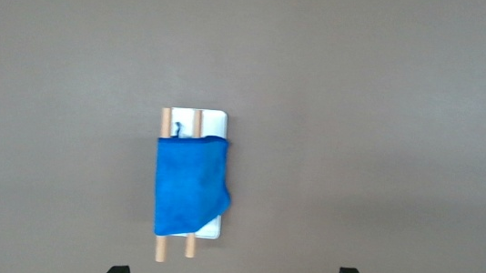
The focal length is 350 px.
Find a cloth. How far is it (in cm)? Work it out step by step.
Position in the image: (192, 195)
Edge pixels: (189, 138), (193, 232)
Size in pixels = sqrt((193 - 189)^2 + (232 - 138)^2) = 94 px
Real size: about 15.0 cm
Distance from the camera = focal length * real size / size in pixels = 350 * 15.0 / 94 = 55.9 cm
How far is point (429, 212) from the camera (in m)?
0.65
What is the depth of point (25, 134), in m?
0.68
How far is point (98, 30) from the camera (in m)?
0.65
